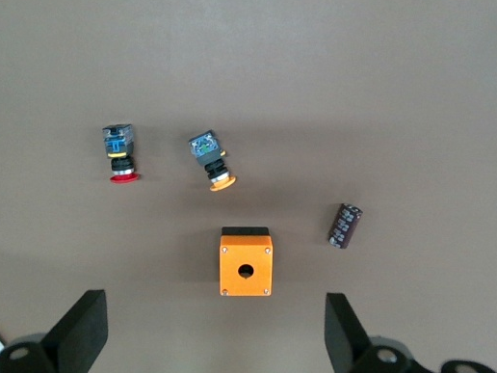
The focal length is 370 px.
How much farther forward along the approach axis is the orange box located at 247,249 than the fingertips in millimetres? Reply in plain English.
The remaining forward travel before the fingers are even with the orange box located at 247,249 is 337mm.
I'm aiming for the orange box located at 247,249: left or right from here? Reply in plain English.
Relative to my fingers, the orange box located at 247,249 is on my right.
